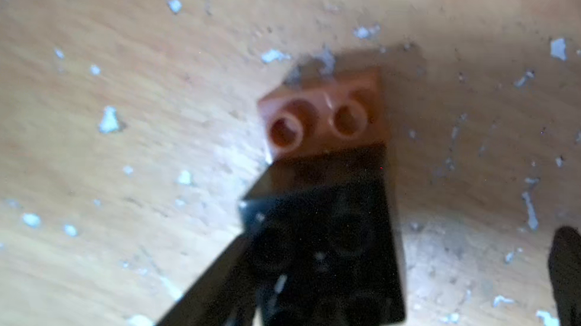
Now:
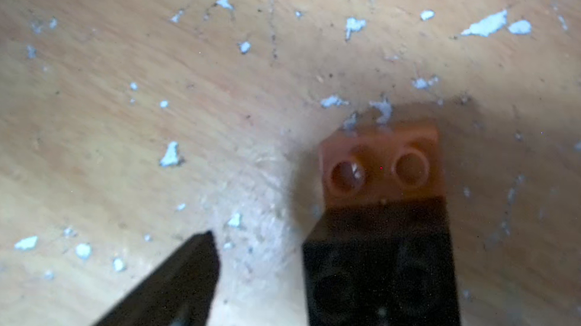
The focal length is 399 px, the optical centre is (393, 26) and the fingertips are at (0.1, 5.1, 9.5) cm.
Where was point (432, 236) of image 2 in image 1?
[366, 185]
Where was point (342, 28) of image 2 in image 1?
out of view
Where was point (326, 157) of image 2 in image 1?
[265, 114]
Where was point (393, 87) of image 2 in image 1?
[335, 38]
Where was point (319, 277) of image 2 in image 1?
[257, 231]
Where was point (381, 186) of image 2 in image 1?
[321, 138]
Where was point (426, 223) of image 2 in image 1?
[365, 170]
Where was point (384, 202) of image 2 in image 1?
[327, 152]
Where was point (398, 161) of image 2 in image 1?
[336, 113]
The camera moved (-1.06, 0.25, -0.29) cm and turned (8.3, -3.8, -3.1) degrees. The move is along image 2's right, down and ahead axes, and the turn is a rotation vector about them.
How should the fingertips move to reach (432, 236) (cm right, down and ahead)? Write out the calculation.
In image 1: (366, 185)
Lens distortion: small
With the camera's turn undone = (366, 185) rotated by (-8.3, 3.8, 3.1) degrees = (381, 255)
Disparity in x = 381 - 432 = -51 px
Pixels from centre = 381 - 393 = -12 px
Depth = (focal length × move right - pixels from centre × move ahead) / disparity = (399 × (-1.06) - (-12) × (-0.29)) / (-51) = (-422.94 - 3.48) / (-51) = -426.42 / (-51) = 8.4 cm
Right of the camera ≈ 0.8 cm
Down from the camera ≈ 4.1 cm
Offset = (right, down, depth) - fingertips = (0.8, 4.1, 8.4) - (0.1, 5.1, 9.5) = (0.7, -1.0, -1.1) cm
Would closing now pinch that exact spot? maybe
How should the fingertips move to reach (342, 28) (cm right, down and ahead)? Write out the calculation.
In image 1: out of view, so can't triangulate
Depth by eye ≈ 12.6 cm
Right of the camera = (x - centre x) × depth / focal length = (342 - 393) × 12.6 / 399 = -1.6 cm
Down from the camera = (y - centre y) × depth / focal length = (28 - 26) × 12.6 / 399 = 0.1 cm
Offset = (right, down, depth) - fingertips = (-1.6, 0.1, 12.6) - (0.1, 5.1, 9.5) = (-1.7, -5.0, 3.1) cm
Would closing now pinch that exact spot? no
